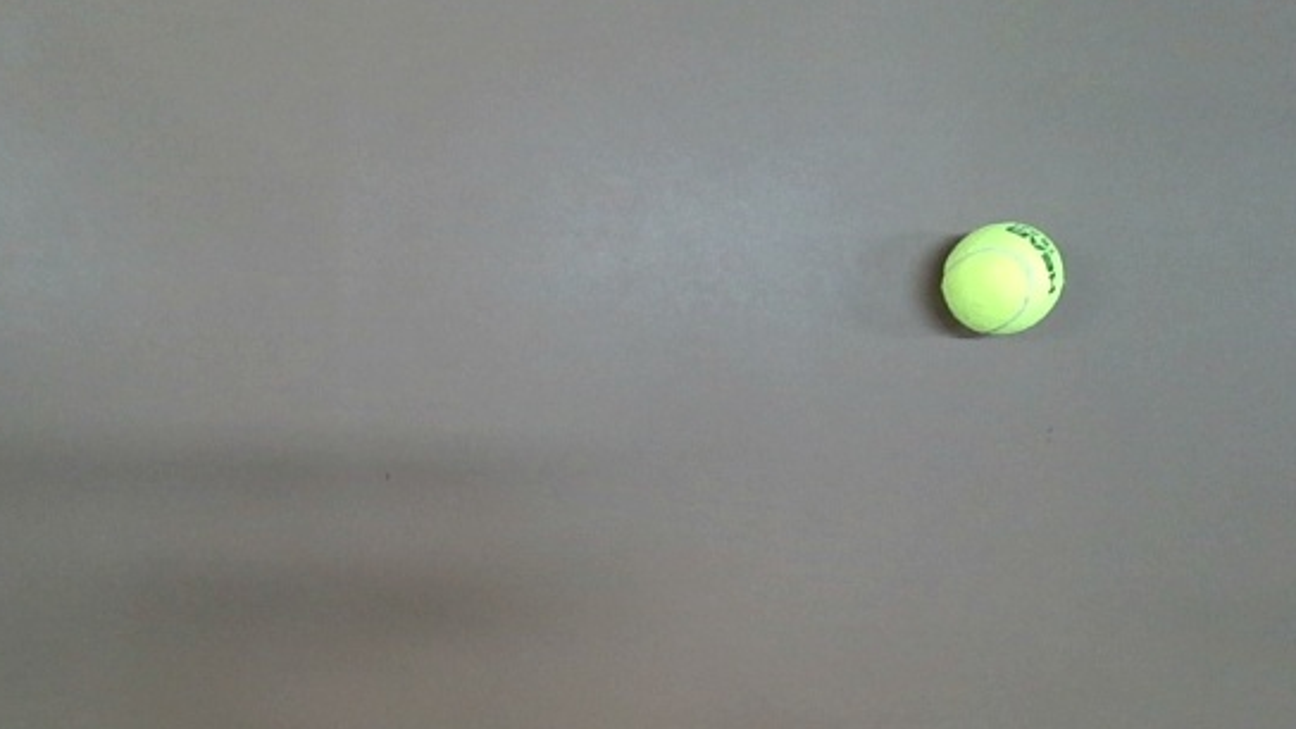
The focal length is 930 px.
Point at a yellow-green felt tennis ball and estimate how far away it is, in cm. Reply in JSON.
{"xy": [1001, 282], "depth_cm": 53.1}
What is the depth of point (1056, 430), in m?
0.599
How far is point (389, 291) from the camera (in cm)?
59.3
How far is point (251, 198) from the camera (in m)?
0.585
